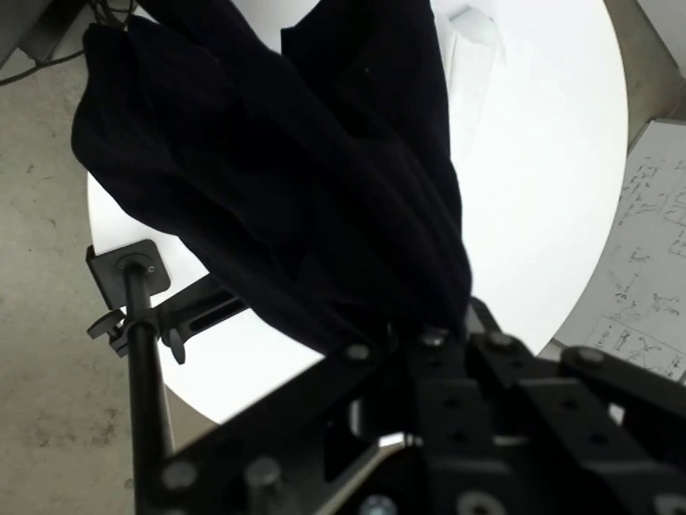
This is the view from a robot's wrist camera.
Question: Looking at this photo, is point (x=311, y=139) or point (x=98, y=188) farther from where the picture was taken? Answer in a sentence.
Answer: Point (x=98, y=188) is farther.

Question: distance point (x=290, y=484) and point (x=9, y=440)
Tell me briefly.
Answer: approx 1.778m

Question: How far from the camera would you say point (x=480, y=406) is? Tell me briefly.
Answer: Roughly 0.097m.

